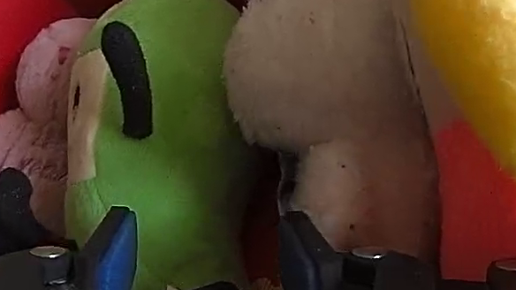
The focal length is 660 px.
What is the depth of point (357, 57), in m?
0.17
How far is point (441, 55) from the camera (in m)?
0.10
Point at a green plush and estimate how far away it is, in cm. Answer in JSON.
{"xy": [157, 143], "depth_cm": 19.6}
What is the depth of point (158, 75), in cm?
20.1
